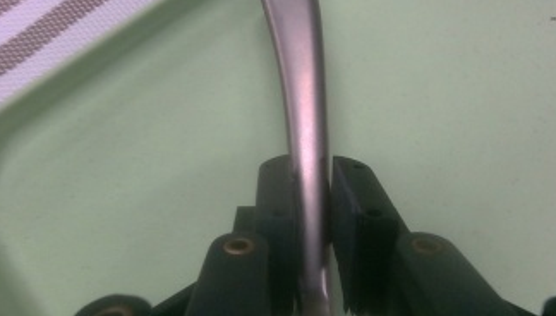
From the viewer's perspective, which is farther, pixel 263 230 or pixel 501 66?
pixel 501 66

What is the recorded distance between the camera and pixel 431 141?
5.20 inches

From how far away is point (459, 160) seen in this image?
0.429ft

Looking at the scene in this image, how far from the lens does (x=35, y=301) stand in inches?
4.52

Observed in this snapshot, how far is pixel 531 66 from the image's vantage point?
0.140 metres

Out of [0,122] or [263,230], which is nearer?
[263,230]

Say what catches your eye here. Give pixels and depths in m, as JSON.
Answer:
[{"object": "metal utensil handle", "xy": [302, 103], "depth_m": 0.098}]

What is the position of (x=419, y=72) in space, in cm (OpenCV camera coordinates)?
(5.2, -3.1, 13.8)

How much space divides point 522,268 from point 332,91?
8.8 cm

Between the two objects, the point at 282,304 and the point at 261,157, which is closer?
the point at 282,304

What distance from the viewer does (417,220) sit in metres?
0.126

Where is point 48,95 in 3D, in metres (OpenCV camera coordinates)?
(-0.078, -0.021, 0.126)

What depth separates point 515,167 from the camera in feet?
0.430

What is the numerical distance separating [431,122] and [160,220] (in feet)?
0.329

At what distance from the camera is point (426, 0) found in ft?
0.476

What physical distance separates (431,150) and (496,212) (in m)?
0.030

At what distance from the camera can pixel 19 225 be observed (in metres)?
0.120

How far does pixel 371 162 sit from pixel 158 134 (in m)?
0.074
